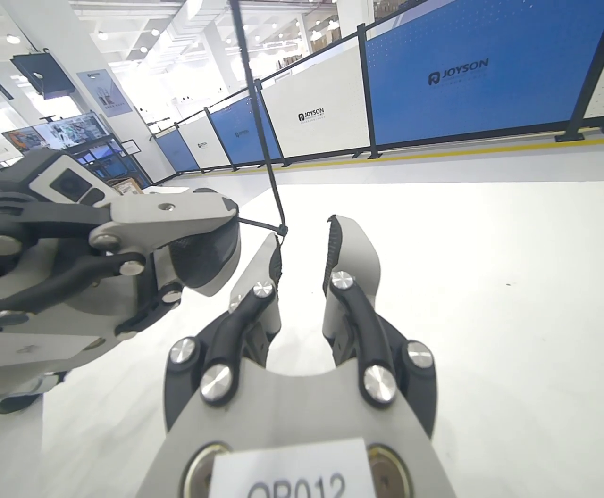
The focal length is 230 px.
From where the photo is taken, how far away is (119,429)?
0.199 meters

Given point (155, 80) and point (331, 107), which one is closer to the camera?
point (331, 107)

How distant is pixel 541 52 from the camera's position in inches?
53.71

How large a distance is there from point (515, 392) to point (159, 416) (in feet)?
0.975

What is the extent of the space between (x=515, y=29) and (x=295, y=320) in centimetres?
227.7

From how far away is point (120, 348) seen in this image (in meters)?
0.285

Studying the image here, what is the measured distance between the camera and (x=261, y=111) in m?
2.791

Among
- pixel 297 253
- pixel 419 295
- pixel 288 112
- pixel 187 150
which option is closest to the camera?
pixel 419 295

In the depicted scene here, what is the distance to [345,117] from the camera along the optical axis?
230.7cm

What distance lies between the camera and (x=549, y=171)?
1256 millimetres

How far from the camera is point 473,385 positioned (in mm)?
157

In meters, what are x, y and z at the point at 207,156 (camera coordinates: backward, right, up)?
(-4.074, -1.893, 1.573)

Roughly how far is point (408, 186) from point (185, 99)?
22.792ft

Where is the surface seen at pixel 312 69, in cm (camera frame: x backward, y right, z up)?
(-218.4, 6.9, 173.2)

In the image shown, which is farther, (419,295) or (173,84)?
(173,84)

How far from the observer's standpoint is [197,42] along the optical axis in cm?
501.9

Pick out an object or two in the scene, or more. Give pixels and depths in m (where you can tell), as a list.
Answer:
- wall poster [104,92]: 3.785 m
- screen [61,129]: 3.483 m
- white label [287,471]

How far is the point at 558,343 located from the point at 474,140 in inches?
92.11
